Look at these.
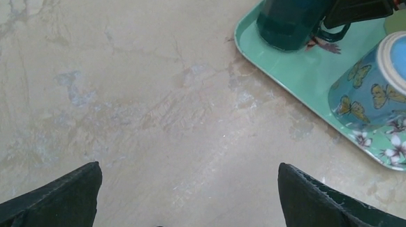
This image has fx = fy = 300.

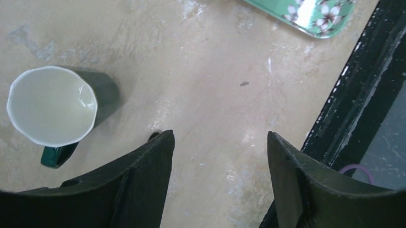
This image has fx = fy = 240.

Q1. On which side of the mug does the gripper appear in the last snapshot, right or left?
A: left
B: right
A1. B

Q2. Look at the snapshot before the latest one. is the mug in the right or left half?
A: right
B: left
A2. A

